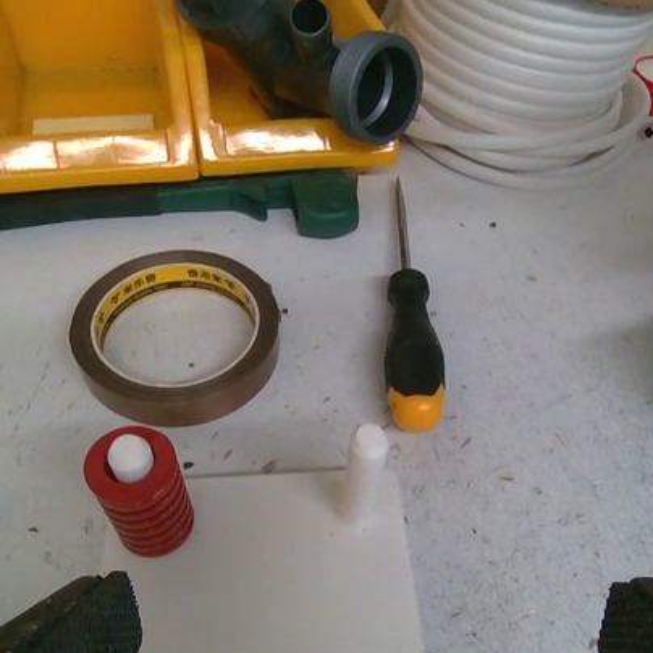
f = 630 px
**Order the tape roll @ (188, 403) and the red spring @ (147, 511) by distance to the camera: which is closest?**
Looks like the red spring.

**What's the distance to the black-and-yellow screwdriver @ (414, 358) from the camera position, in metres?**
Estimated at 0.297 metres.

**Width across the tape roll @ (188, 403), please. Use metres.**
About 0.097 metres.

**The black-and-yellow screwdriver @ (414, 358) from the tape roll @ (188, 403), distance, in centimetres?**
About 10.5 centimetres.

